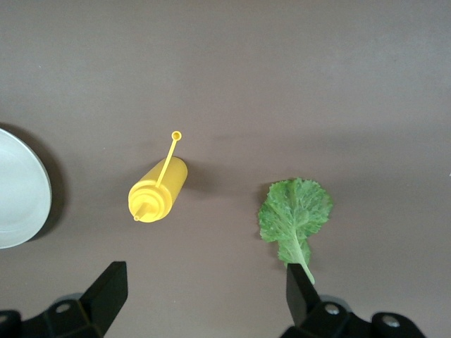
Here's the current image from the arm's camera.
Prompt: Copying the photo's arrangement of the green lettuce leaf and the yellow squeeze bottle at [152, 196] onto a shelf, which side would the yellow squeeze bottle at [152, 196] occupy, right or left?
Response: Left

Prompt: Turn the photo upside down with a half-turn. Is the green lettuce leaf then to the left or right of the yellow squeeze bottle at [152, 196]?
Response: Left

